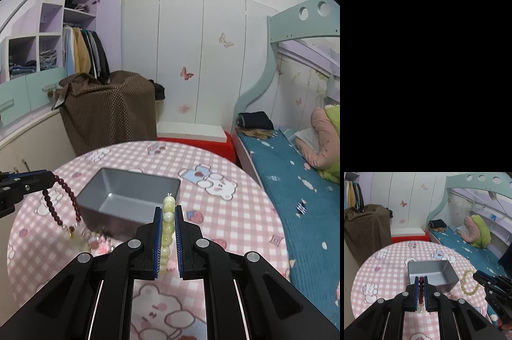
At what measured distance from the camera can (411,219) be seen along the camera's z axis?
1.44 m

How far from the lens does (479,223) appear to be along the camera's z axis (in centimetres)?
118.4

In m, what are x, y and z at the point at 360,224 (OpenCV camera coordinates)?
(-0.648, -0.319, 0.520)

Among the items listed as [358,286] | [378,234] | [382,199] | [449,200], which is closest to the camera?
[358,286]

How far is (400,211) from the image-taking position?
124.9 cm

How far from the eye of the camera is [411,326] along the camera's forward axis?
148 millimetres

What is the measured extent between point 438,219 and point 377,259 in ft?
4.90

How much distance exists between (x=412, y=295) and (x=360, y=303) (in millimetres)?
233

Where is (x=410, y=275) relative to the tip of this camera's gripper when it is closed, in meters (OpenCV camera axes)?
(-0.053, 0.032, 0.154)

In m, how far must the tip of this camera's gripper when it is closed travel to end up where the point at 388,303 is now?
0.07

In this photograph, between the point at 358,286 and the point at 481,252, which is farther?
the point at 481,252

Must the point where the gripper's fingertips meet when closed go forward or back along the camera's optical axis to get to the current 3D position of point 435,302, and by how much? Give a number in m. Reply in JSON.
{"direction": "back", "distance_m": 0.060}

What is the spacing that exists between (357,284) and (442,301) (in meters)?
0.30

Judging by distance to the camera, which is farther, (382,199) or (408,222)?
(408,222)

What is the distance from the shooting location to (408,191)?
1042 millimetres

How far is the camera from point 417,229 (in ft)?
4.96

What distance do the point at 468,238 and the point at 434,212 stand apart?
84.2 cm

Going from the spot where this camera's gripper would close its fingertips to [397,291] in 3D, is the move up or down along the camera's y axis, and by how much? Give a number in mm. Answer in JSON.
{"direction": "down", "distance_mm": 75}

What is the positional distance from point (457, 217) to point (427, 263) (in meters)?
1.87

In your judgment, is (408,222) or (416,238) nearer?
(416,238)

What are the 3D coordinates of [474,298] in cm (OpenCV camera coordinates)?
(18.4, 16.1, 24.1)

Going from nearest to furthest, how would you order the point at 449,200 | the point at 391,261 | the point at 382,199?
the point at 391,261
the point at 382,199
the point at 449,200

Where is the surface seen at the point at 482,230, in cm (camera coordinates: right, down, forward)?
(101.5, -47.2, 116.1)

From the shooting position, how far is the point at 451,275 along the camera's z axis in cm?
26.5

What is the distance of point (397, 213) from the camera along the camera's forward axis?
1.25 metres

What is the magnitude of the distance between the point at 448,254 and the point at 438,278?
0.18m

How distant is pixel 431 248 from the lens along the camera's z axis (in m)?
0.45
